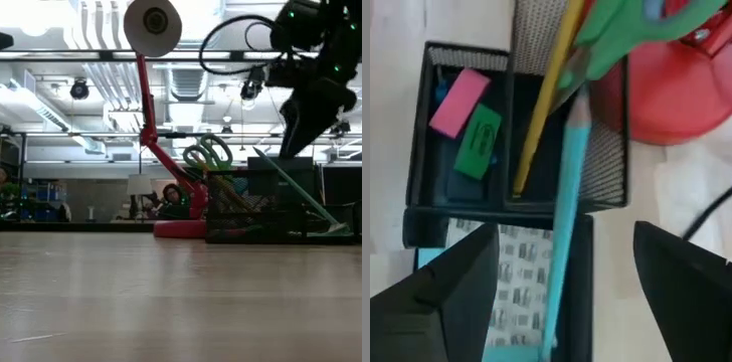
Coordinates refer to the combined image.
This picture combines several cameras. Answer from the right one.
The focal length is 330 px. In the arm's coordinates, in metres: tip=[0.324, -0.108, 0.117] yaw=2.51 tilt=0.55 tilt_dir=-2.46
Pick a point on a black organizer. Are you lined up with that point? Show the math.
Black organizer: at (416, 151)
Going straight down, the gripper lands at: (533, 234)
Offset right in the image ~ -0.075 m
Offset up in the image ~ 0.049 m
Image right, in the arm's axes = (cos(yaw), sin(yaw)) = (cos(2.51), sin(2.51)) = (-0.807, 0.590)
Image up, in the arm's axes = (-sin(yaw), cos(yaw)) = (-0.590, -0.807)
Move = offset right * image right + offset up * image up = -0.075 * (-0.807, 0.590) + 0.049 * (-0.590, -0.807) = (0.032, -0.084) m
Goal = tip + move = (0.324, -0.108) + (0.032, -0.084) = (0.356, -0.192) m
Distance to move = sqrt(0.032**2 + (-0.084)**2) = 0.090 m
Lined up (within 0.02 m)? 0.090 >= 0.02, so no
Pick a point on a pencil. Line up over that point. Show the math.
Pencil: at (544, 101)
Going straight down, the gripper lands at: (533, 234)
Offset right in the image ~ -0.002 m
Offset up in the image ~ 0.070 m
Image right, in the arm's axes = (cos(yaw), sin(yaw)) = (cos(2.51), sin(2.51)) = (-0.807, 0.590)
Image up, in the arm's axes = (-sin(yaw), cos(yaw)) = (-0.590, -0.807)
Move = offset right * image right + offset up * image up = -0.002 * (-0.807, 0.590) + 0.070 * (-0.590, -0.807) = (-0.040, -0.058) m
Goal = tip + move = (0.324, -0.108) + (-0.040, -0.058) = (0.284, -0.166) m
Distance to move = sqrt((-0.040)**2 + (-0.058)**2) = 0.070 m
Lined up to begin with (within 0.02 m)? 0.070 >= 0.02, so no
